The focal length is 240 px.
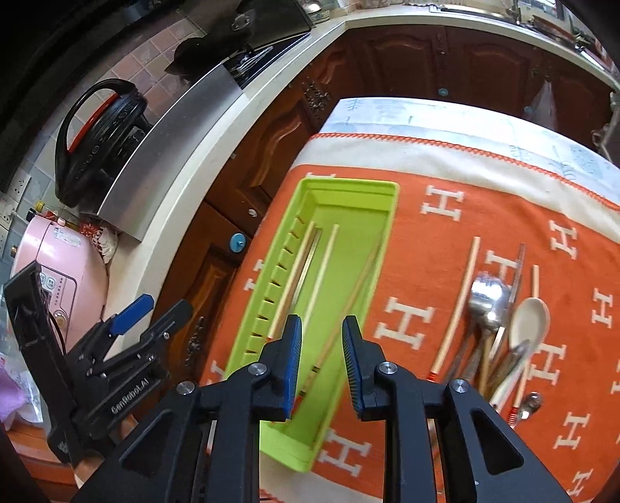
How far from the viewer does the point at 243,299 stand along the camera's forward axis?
0.295 metres

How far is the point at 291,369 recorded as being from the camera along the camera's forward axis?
3.17 inches

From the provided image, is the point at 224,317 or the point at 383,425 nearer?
the point at 383,425

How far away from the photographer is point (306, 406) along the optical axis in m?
0.218

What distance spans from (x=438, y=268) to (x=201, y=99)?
0.449m

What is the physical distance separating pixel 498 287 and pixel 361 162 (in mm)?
240

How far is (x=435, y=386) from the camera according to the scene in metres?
0.072

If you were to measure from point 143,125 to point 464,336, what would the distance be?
62.5cm

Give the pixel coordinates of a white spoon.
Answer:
(529,321)

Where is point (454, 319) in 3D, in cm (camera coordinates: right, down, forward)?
(13.0, 5.1, 20.0)

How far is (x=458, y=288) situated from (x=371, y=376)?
181 millimetres

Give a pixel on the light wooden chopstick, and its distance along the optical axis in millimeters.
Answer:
(348, 305), 244 millimeters

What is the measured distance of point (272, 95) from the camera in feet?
1.221

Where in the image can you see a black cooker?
(97, 135)

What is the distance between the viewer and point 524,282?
183 mm

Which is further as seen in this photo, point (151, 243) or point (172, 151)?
point (172, 151)

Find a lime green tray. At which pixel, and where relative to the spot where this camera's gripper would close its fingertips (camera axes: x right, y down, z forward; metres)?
(391, 193), offset (0.075, -0.115, 0.110)

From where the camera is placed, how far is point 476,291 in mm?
192

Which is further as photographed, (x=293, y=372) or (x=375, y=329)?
(x=375, y=329)

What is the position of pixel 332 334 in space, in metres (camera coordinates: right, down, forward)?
(0.013, 0.071, 0.239)

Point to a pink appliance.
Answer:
(58, 247)

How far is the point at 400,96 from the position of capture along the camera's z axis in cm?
75.4
